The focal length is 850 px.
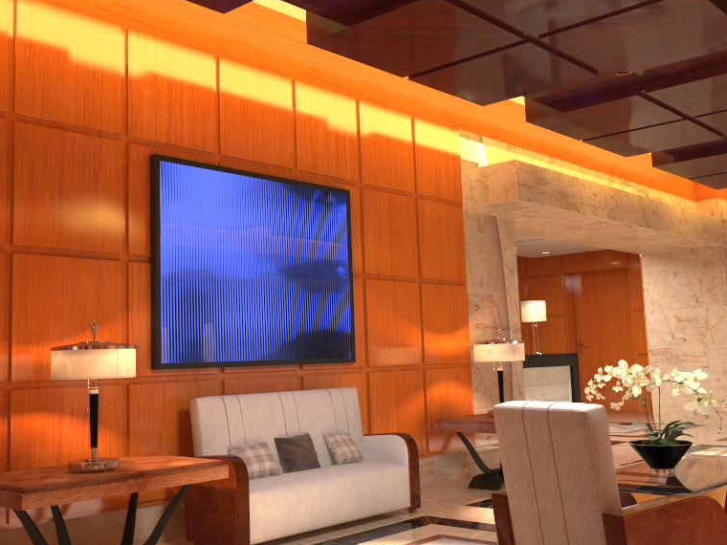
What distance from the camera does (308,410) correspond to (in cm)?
624

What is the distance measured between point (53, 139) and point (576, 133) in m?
5.16

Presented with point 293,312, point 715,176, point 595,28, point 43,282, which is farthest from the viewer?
point 715,176

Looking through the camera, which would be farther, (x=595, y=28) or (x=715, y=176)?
(x=715, y=176)

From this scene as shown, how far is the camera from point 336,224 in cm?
702

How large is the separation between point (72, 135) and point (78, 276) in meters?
0.90

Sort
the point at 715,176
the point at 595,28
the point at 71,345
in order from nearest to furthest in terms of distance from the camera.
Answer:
the point at 71,345 < the point at 595,28 < the point at 715,176

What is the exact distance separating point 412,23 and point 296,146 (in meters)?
1.75

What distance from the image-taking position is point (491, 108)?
30.3 ft

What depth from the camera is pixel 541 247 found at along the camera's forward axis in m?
14.5

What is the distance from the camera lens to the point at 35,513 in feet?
16.0

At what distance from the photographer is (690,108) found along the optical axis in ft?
25.2

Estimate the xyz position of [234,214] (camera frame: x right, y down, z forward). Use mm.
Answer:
(-945, -425, 6176)

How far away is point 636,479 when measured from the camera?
4509mm

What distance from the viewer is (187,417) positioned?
575 cm

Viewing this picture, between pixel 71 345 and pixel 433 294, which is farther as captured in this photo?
pixel 433 294

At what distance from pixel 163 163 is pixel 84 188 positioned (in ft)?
2.03

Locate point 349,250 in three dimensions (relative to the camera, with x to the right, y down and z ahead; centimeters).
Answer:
(-12, -18, 711)

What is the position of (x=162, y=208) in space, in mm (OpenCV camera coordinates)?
(-1365, -431, 5681)

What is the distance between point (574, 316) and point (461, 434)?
9.70 m

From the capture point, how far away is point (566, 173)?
10.5m

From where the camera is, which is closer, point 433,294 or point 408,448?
point 408,448

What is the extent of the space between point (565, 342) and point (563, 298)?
848 mm
